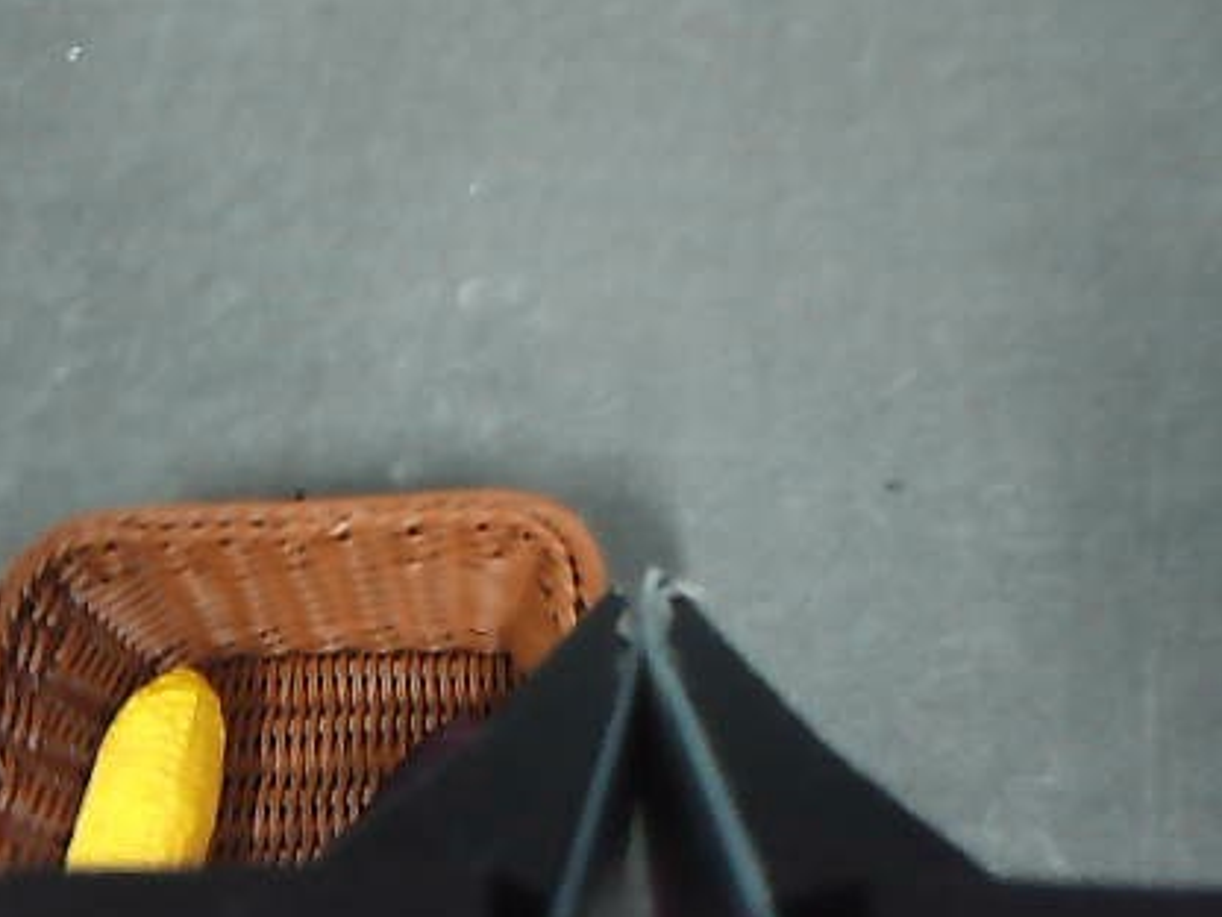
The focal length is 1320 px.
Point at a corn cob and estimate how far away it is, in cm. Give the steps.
Pixel: (154, 768)
Opposite edges: (95, 758), (220, 793)
Size in pixels = sqrt((220 - 95)^2 + (793 - 758)^2) = 130 px
Actual size ≈ 3.9 cm
Distance from the camera = focal length * actual size / size in pixels = 1320 * 3.9 / 130 = 39.6 cm
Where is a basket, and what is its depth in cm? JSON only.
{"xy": [283, 559], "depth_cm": 43.0}
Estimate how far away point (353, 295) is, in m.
0.542
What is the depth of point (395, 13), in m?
0.627
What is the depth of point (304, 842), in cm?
42.1
